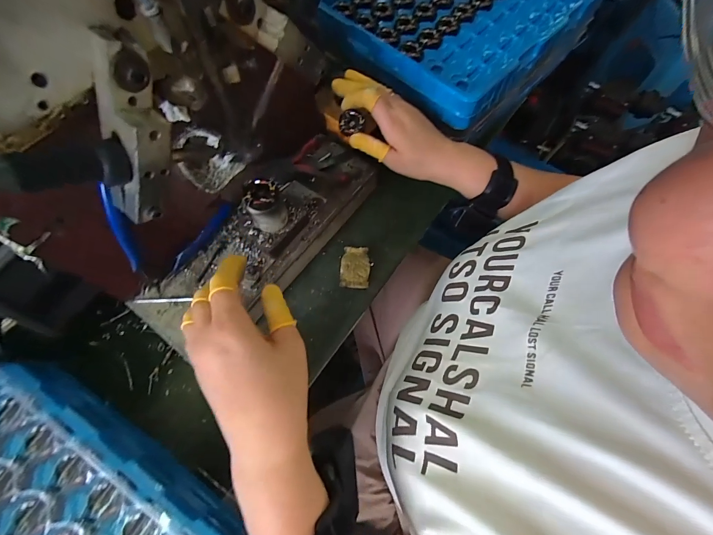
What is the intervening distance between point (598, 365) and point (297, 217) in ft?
0.892

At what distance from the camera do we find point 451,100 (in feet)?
1.252

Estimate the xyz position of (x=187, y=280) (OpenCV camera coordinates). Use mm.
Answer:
(-175, 14, 338)

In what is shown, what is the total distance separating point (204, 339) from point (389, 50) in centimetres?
39.3

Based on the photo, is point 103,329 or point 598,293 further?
point 103,329

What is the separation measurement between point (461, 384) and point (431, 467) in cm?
6.0

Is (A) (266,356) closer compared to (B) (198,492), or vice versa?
(A) (266,356)

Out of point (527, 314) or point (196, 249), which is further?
point (196, 249)

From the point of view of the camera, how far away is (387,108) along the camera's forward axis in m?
0.358

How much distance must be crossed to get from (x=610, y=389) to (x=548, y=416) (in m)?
0.034

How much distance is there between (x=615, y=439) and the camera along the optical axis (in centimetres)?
15.1

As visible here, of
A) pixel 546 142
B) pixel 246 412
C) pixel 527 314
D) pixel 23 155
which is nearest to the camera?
pixel 23 155

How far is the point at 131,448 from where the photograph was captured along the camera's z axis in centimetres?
28.5

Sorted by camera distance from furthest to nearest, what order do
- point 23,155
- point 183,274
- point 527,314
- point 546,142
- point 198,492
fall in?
1. point 546,142
2. point 183,274
3. point 198,492
4. point 527,314
5. point 23,155

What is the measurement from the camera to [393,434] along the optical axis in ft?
0.880

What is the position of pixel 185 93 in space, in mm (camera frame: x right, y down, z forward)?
(-96, -97, 183)

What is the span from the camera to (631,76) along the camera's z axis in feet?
3.849

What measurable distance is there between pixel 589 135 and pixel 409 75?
0.625 meters

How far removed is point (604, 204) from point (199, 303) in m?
0.315

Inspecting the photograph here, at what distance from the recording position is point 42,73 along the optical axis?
14.3cm

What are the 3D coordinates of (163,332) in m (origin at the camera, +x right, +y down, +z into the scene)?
(-0.190, 0.064, 0.321)

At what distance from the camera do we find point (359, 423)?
1.612 ft

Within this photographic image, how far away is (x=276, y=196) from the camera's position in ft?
0.971
